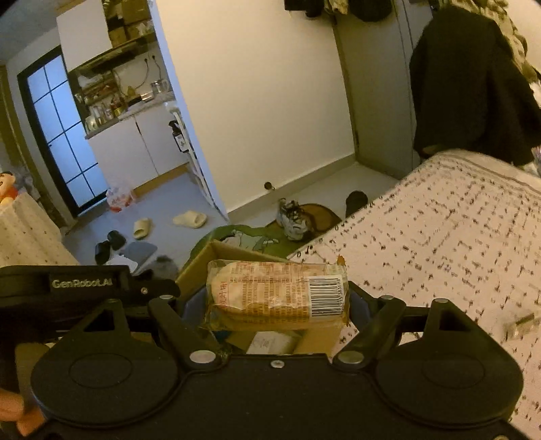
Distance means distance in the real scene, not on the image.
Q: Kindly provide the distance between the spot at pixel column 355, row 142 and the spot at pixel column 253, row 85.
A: 30.2 in
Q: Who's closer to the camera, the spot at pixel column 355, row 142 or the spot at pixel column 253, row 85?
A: The spot at pixel column 253, row 85
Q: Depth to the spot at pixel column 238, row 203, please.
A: 52.9 in
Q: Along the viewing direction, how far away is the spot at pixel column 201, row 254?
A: 10.8 in
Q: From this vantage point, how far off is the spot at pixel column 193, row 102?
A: 40.0 in
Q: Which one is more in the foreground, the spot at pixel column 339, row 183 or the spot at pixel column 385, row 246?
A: The spot at pixel column 385, row 246
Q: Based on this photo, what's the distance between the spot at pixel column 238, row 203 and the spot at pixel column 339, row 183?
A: 23.3 in
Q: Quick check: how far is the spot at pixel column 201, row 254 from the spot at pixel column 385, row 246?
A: 9.7 in
